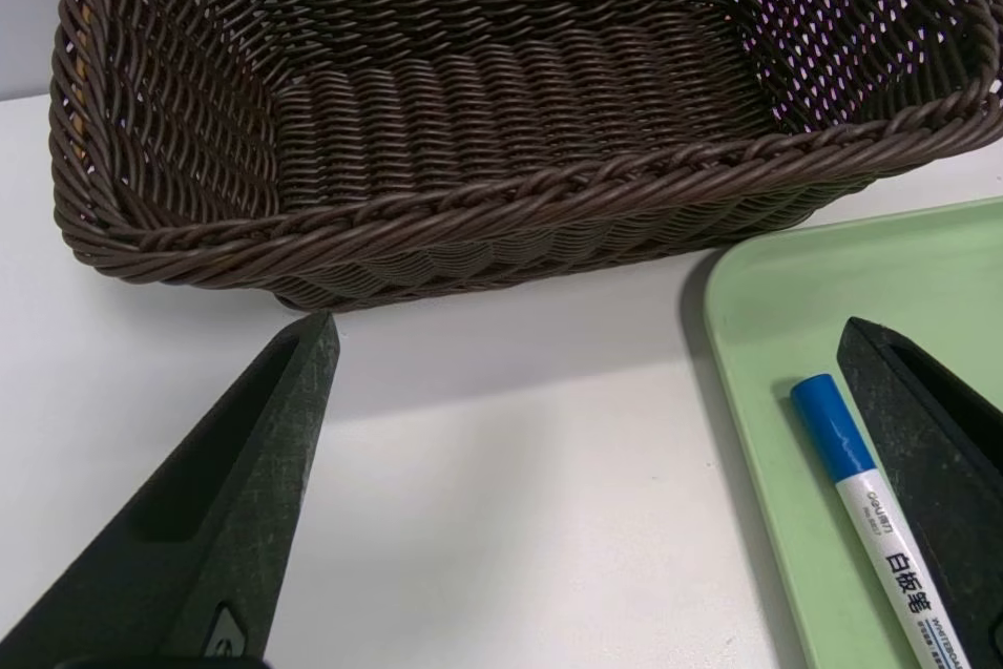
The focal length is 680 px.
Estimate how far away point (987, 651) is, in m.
0.084
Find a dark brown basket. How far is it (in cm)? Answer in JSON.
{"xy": [350, 139], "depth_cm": 31.0}
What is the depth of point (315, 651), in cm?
23.4
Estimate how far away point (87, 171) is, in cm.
20.2
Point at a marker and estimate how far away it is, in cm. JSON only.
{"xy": [858, 480], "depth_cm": 23.3}
